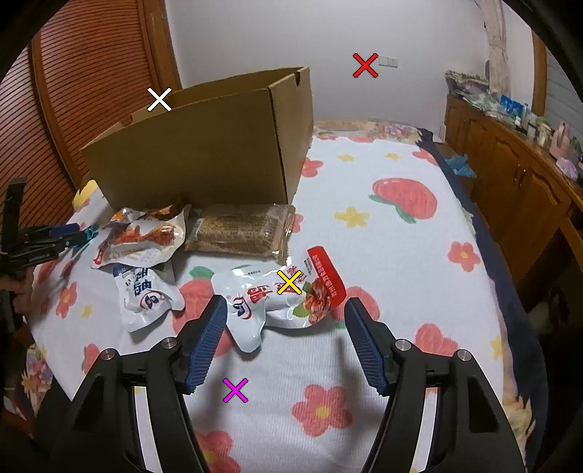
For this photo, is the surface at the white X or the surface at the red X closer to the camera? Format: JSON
{"result": "surface at the white X"}

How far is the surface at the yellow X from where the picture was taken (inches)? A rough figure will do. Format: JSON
{"result_in": 6}

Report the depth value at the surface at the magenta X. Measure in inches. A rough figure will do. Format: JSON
{"result_in": 5}

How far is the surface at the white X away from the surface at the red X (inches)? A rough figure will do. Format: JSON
{"result_in": 73}

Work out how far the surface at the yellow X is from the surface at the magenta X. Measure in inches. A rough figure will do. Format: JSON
{"result_in": 3}

